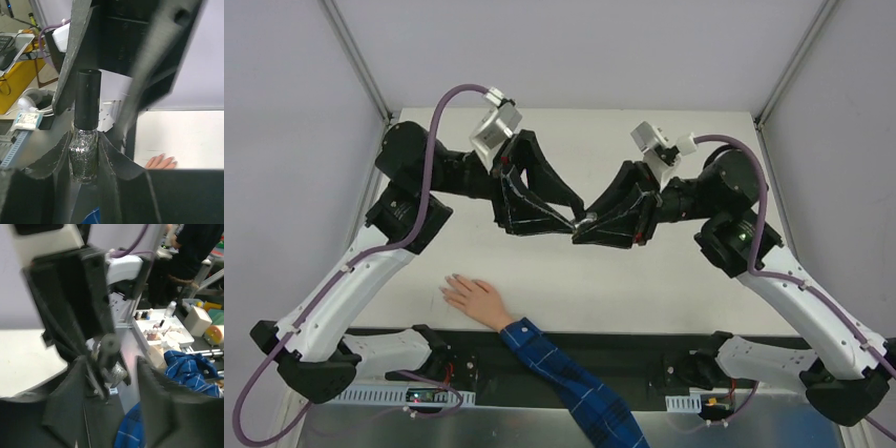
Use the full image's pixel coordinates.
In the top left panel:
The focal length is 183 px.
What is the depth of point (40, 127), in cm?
84.5
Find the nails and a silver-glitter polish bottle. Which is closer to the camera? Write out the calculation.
Nails: pixel (163, 155), depth ≈ 60.9 cm
Silver-glitter polish bottle: pixel (84, 158), depth ≈ 10.7 cm
Compare the depths: 10.7 < 60.9
Closer to the camera: silver-glitter polish bottle
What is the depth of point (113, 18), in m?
0.151
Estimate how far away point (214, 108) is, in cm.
76.3
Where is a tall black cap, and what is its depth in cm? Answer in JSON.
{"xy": [88, 100], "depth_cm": 10.5}
